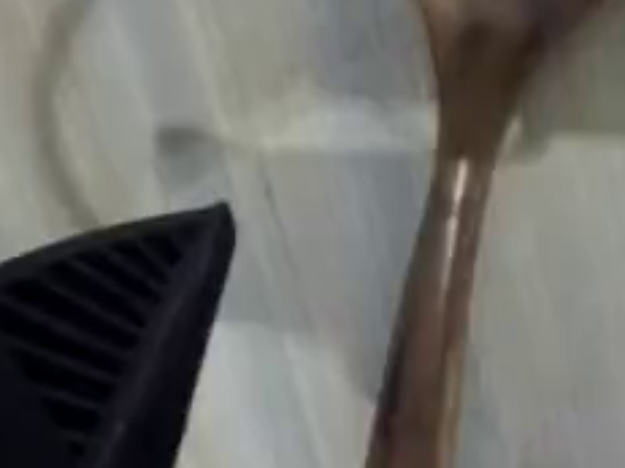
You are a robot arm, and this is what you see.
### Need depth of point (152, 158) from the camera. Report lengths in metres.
Approximately 0.252 m.

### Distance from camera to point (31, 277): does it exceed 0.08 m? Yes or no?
yes

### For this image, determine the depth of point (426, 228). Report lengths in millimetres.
Approximately 234 mm.

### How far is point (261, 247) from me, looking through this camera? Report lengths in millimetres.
Its depth is about 256 mm.

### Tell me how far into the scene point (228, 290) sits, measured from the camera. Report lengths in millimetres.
264 mm or so.

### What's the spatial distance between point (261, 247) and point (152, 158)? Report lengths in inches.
About 1.4 in.

